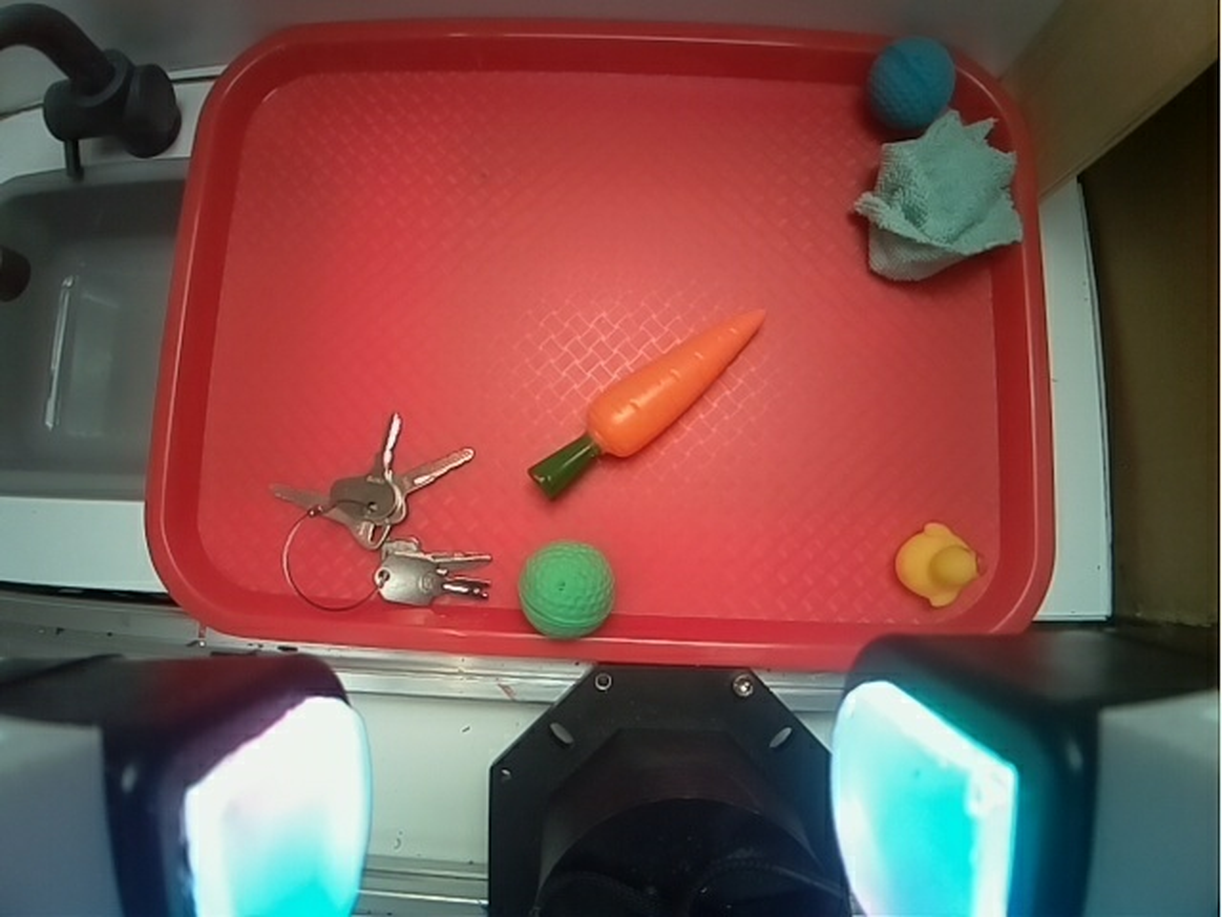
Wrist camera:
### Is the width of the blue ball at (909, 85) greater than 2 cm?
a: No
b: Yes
b

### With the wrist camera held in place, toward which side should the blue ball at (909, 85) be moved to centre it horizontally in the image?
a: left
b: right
a

